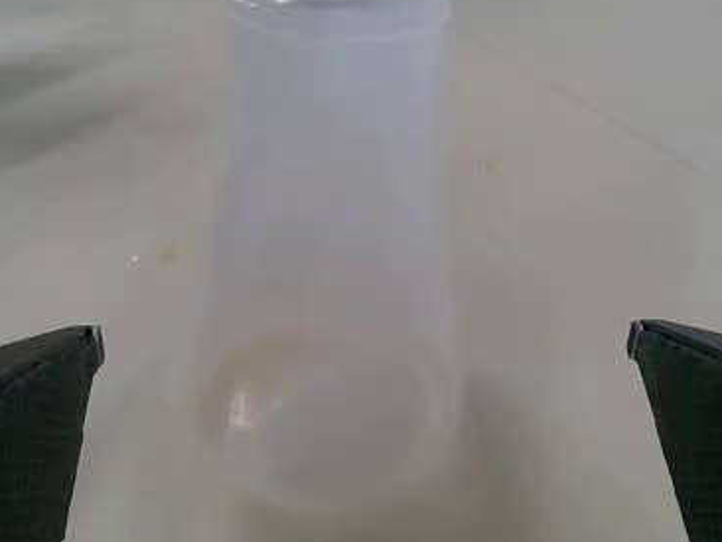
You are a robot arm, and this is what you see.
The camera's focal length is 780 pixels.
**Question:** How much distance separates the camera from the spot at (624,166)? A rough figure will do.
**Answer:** About 37 centimetres

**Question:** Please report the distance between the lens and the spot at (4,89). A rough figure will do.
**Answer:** About 40 centimetres

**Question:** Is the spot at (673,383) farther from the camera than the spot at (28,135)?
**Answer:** No

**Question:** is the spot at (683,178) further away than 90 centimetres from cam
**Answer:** No

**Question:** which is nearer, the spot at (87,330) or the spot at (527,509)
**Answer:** The spot at (87,330)

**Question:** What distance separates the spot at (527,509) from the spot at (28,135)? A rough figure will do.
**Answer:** About 29 centimetres

